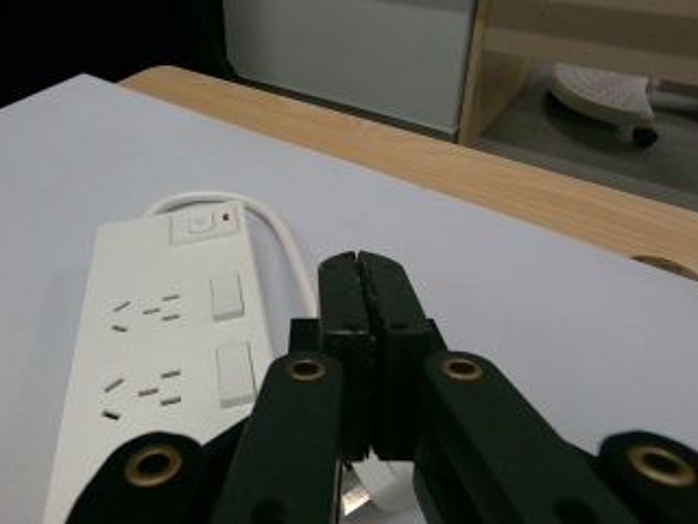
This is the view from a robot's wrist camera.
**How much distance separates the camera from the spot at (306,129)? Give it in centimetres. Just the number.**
43

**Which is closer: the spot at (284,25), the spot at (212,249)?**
spot at (212,249)

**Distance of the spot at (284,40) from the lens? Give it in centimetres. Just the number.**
154

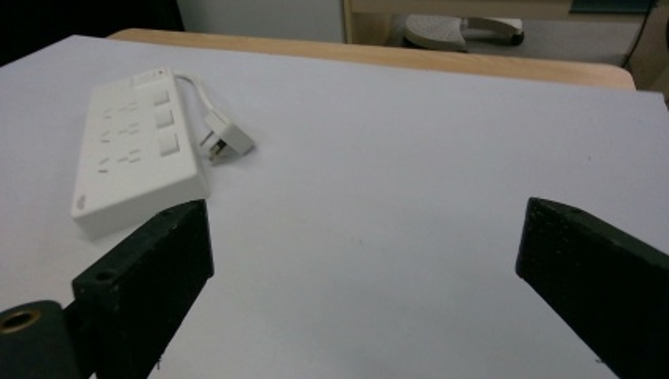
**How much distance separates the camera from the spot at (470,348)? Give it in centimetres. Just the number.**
16

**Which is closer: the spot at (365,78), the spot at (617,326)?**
spot at (617,326)

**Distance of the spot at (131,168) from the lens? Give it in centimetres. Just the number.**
25

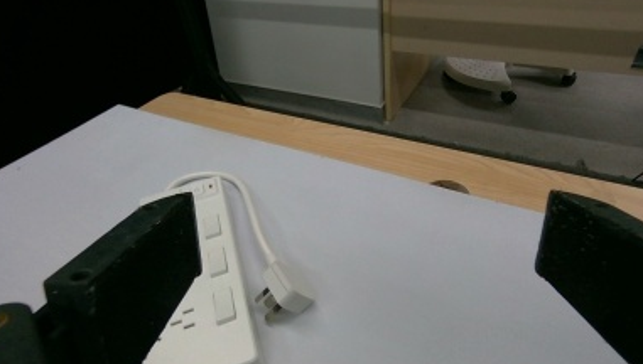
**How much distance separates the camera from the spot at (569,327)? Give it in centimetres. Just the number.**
25

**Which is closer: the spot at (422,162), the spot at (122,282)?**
spot at (122,282)

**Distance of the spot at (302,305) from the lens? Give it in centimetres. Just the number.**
28

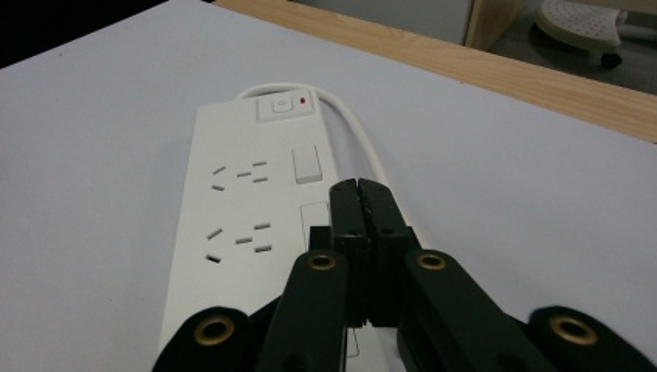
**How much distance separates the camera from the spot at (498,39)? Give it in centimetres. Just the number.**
150

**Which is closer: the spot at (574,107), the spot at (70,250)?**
spot at (70,250)

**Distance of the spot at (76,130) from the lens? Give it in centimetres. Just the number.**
27

